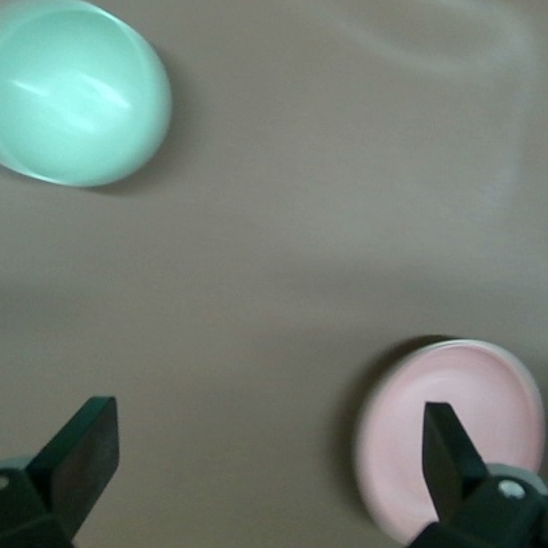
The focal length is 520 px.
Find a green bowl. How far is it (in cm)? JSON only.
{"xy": [60, 92], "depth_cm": 41.6}
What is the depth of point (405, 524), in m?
0.50
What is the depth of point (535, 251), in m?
0.55
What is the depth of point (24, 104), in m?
0.40
